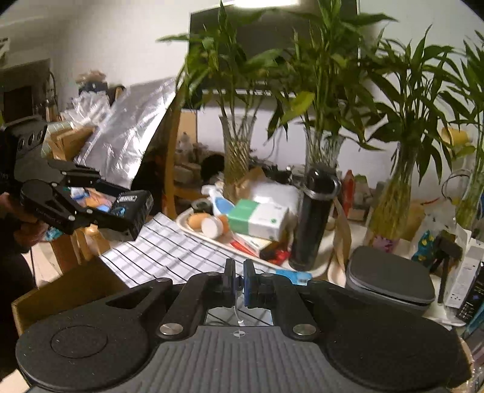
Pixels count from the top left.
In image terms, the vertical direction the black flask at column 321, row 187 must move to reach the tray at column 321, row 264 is down.
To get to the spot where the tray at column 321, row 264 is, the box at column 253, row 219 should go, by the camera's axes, 0.164 m to the right, 0.107 m down and 0.027 m back.
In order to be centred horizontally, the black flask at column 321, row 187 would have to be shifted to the left.
